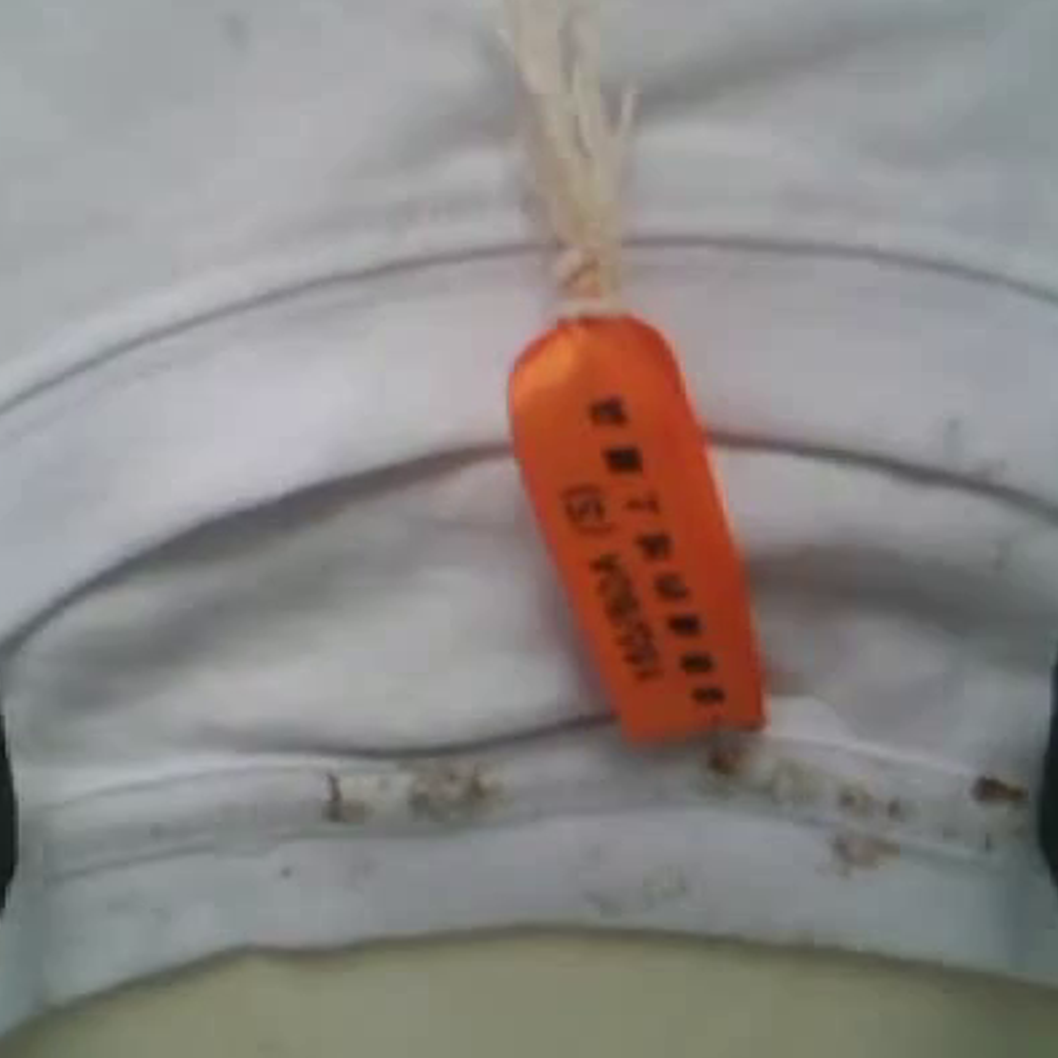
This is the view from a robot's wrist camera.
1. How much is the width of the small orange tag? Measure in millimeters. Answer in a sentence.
The small orange tag is roughly 15 mm across.
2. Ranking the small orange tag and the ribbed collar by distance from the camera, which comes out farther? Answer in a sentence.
Between the small orange tag and the ribbed collar, the greater distance from the camera belongs to the ribbed collar.
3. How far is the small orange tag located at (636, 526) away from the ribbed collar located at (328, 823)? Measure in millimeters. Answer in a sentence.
Taking depth into account, the small orange tag and the ribbed collar are 51 mm apart.
